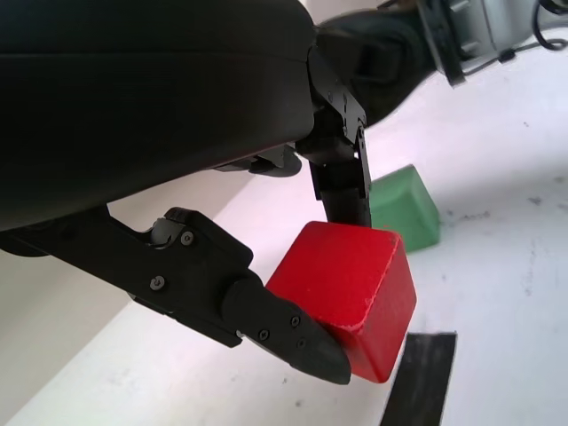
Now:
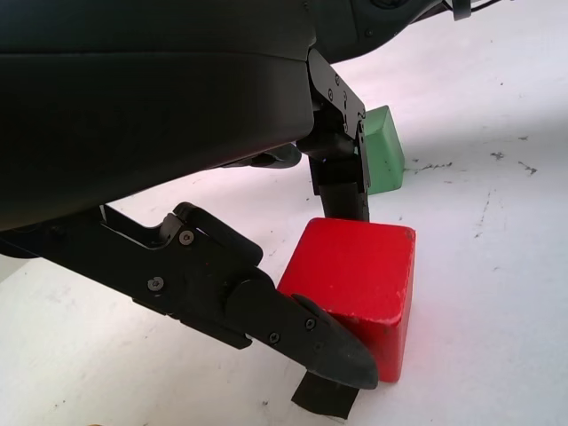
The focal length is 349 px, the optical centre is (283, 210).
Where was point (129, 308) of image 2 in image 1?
[184, 388]
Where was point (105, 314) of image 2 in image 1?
[162, 396]
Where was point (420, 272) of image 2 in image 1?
[471, 334]
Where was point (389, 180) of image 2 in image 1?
[424, 237]
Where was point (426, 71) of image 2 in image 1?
[448, 120]
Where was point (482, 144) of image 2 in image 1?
[516, 189]
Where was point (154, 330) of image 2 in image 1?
[210, 412]
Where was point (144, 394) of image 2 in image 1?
out of view
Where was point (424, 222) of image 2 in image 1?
[468, 278]
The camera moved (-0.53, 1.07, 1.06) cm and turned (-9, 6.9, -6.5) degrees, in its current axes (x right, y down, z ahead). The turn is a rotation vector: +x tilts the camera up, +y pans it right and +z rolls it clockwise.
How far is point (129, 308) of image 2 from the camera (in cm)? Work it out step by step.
Same point in image 1: (184, 388)
Lens distortion: small
Without the rotation = (184, 388) rotated by (9, -6.9, 6.5) degrees = (128, 316)
Shift in y = 316 - 308 = 8 px, too small to triangulate
Depth by eye ≈ 28.2 cm
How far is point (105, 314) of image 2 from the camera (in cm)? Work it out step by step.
Same point in image 1: (162, 396)
Lens distortion: small
Without the rotation = (162, 396) rotated by (9, -6.9, 6.5) degrees = (105, 322)
Shift in y = 322 - 314 = 8 px, too small to triangulate
Depth by eye ≈ 29.1 cm
